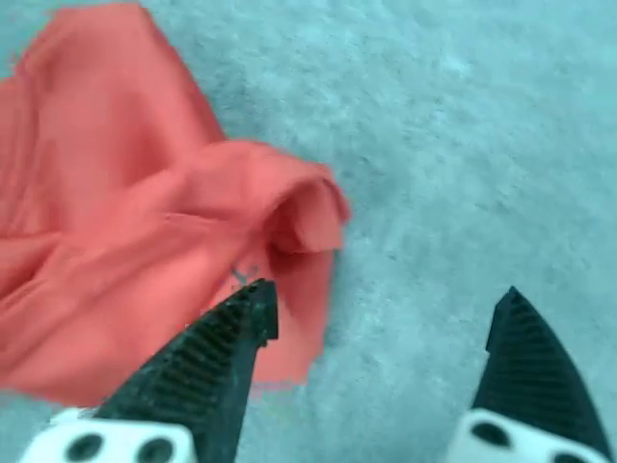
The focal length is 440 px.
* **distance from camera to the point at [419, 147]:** 24.2 cm
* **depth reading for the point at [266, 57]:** 22.5 cm
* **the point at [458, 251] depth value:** 25.2 cm
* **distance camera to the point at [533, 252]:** 25.9 cm
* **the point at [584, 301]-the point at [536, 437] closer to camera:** The point at [536, 437]
